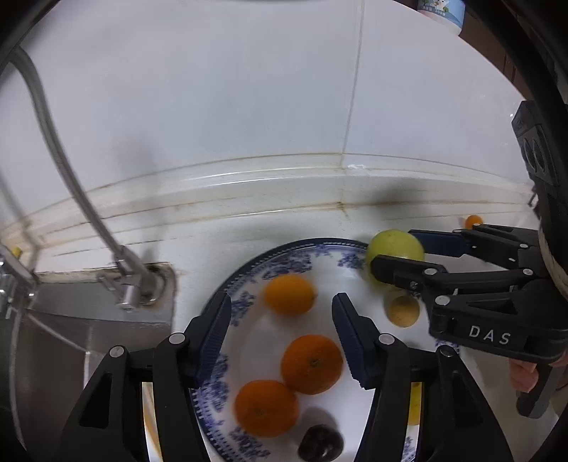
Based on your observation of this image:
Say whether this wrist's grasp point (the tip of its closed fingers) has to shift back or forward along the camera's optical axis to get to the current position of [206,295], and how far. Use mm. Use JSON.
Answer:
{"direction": "forward", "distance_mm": 46}

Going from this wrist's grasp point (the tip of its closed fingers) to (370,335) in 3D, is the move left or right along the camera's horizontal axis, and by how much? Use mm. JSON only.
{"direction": "right", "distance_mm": 37}

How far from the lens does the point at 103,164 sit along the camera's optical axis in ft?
0.54

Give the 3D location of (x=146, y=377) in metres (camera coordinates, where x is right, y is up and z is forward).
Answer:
(-0.053, -0.053, 0.061)

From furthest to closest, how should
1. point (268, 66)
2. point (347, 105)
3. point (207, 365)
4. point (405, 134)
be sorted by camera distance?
point (405, 134) > point (347, 105) > point (268, 66) > point (207, 365)

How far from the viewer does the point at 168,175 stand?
19.8 centimetres

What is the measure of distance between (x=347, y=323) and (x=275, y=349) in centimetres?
7.5

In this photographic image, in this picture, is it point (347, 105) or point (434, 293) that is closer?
point (434, 293)

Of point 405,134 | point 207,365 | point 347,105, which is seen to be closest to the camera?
point 207,365

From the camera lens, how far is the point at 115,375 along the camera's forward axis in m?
0.05

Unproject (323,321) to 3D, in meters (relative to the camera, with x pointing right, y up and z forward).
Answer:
(0.032, -0.062, 0.158)

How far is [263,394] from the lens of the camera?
101 millimetres

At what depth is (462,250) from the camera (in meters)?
0.12

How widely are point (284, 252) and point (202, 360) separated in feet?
0.42

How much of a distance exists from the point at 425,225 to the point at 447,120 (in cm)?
14.3

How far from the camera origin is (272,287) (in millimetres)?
158

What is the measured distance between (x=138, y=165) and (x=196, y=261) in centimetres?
11.9

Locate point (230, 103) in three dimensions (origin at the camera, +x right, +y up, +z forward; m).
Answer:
(-0.044, 0.119, 0.158)

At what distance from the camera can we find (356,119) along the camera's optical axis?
184 mm

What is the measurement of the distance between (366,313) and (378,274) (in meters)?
0.04

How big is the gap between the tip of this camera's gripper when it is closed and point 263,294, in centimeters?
4.1

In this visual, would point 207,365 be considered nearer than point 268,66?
Yes

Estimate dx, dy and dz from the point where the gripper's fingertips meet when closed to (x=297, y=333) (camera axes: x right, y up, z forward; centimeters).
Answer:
(1.2, -3.4, 2.2)

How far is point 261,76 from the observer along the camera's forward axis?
0.467ft

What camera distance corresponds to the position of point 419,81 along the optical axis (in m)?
0.15

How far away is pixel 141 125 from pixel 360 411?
0.30 m

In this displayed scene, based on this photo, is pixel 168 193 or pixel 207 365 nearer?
pixel 207 365
